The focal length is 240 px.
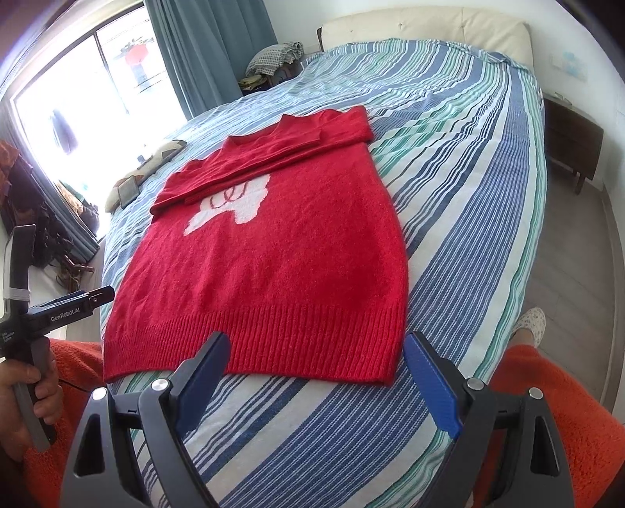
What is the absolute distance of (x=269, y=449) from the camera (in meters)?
0.10

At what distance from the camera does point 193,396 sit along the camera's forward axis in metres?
0.07

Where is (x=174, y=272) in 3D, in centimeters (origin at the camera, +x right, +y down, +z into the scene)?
(-14.8, 0.4, 22.2)

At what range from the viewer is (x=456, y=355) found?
0.375 feet

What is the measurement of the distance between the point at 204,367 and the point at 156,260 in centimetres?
23.7

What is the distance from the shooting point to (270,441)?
107 mm

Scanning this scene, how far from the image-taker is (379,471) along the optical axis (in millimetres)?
89

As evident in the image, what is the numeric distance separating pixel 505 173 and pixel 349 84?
945 millimetres

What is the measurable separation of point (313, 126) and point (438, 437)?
1.512ft

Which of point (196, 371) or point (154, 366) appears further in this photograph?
point (154, 366)

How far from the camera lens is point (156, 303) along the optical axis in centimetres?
20.5

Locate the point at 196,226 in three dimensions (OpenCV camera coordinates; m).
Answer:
(-0.148, -0.052, 0.270)

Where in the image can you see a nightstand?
[570,136]

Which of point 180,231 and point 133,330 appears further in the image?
point 180,231

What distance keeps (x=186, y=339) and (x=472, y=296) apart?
0.677ft

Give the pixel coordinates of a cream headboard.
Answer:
(422, 27)

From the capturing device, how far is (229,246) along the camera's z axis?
220 millimetres

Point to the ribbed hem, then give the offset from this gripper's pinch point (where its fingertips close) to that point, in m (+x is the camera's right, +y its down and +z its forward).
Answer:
(273, 347), offset (-0.027, 0.011, 0.011)

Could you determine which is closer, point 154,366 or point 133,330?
point 154,366

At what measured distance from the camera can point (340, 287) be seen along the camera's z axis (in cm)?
15.7
